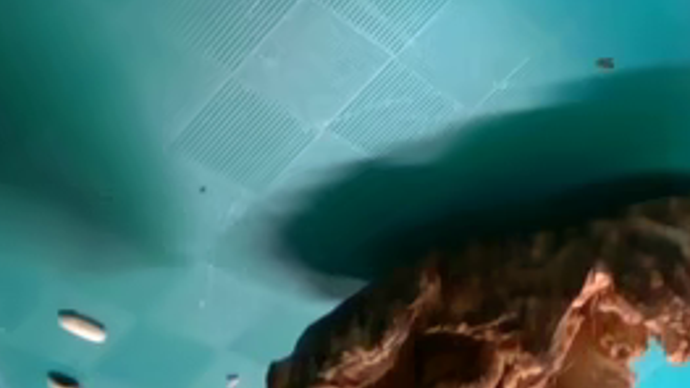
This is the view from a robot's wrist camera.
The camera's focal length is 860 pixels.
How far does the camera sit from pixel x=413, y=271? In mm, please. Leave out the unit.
104
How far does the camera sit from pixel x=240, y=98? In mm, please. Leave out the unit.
99
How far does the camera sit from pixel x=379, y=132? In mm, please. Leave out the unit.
103
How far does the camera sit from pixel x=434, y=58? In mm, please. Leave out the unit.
97
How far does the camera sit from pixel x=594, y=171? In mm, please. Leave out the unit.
109
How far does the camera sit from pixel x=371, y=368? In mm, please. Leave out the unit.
99
